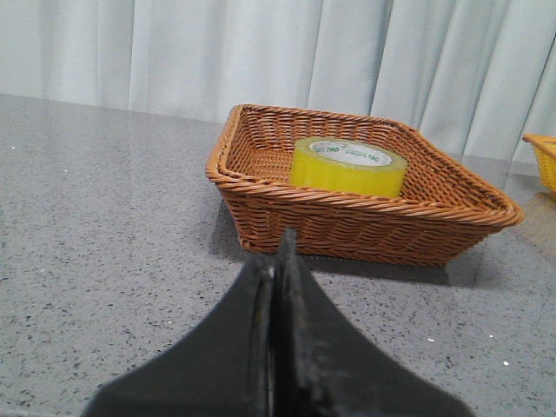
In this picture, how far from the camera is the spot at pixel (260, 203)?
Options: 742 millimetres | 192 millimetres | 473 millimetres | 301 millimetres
301 millimetres
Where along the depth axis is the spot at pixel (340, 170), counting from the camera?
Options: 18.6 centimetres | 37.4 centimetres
37.4 centimetres
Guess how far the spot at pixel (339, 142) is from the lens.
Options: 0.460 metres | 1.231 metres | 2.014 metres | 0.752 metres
0.460 metres
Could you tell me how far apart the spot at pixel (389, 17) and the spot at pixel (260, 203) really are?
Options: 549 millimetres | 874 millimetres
549 millimetres
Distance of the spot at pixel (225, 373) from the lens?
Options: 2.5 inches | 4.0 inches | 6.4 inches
2.5 inches
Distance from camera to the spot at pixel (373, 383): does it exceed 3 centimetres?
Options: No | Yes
Yes
